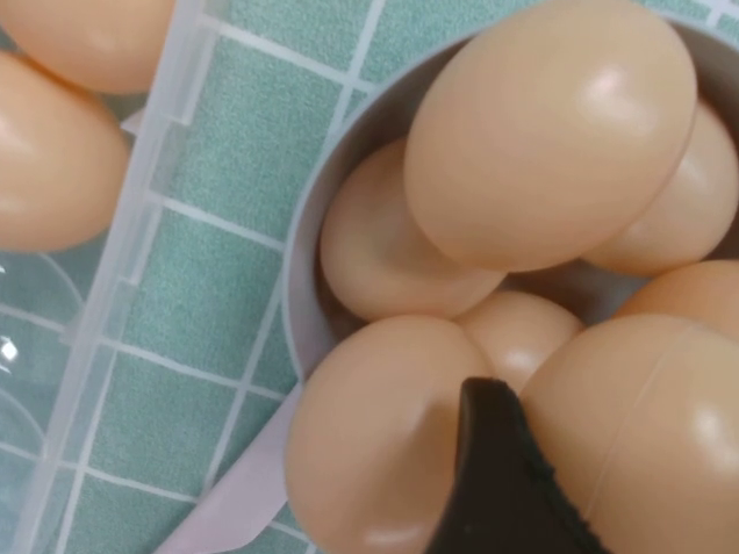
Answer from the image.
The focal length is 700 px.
At what distance from the camera does the point at column 653, row 513 appear? (in cm) Digits only.
9.3

Report the depth value at the large egg located at column 650, row 418. (in cm) Digits only.
9.5

Which is nearer to the camera, would you say: the point at column 467, row 436 or the point at column 431, row 99?
point at column 467, row 436

Estimate the depth separation of the point at column 506, row 340 relative to the point at column 302, row 419. (in cm) Digits only.
2.2

What's the camera's distance to the point at column 223, row 57? (in cm) Digits only.
17.5

How far from the camera would you say the point at column 503, row 58 is? (in cm) Digits only.
11.0

Straight-line distance, the point at column 653, row 513 to the large egg located at column 650, row 418? (in cm) Digits only.
1.2

Find the real distance, not the image one, between the point at column 431, row 99 and the point at column 503, row 58. (in cm) Digits only.
1.4

